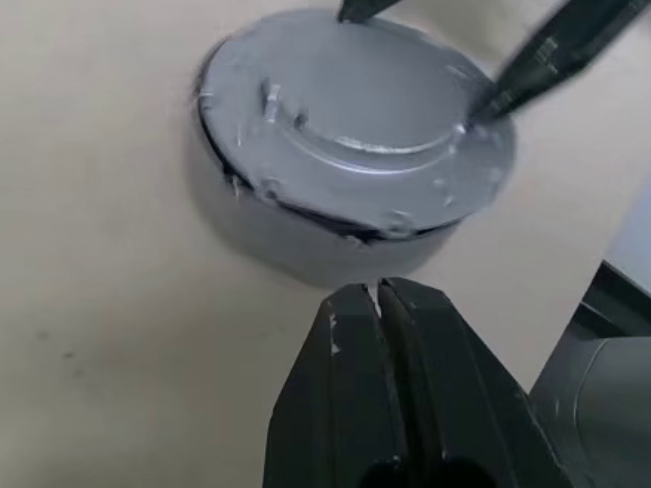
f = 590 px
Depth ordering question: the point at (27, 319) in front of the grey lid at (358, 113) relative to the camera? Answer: Yes
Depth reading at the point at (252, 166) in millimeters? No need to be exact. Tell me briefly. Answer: Roughly 150mm from the viewpoint.
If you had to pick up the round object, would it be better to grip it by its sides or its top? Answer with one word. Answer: Sides
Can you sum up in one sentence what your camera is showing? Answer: A round grey object with a raised, scuffed top sits on a pale beige surface, with dark pointed gripper-like parts around it.
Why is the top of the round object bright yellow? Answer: It isn't yellow; it's grey.
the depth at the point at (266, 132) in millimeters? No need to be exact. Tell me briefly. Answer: Looks like 156mm.
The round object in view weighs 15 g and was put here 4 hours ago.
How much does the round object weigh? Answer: 15 g
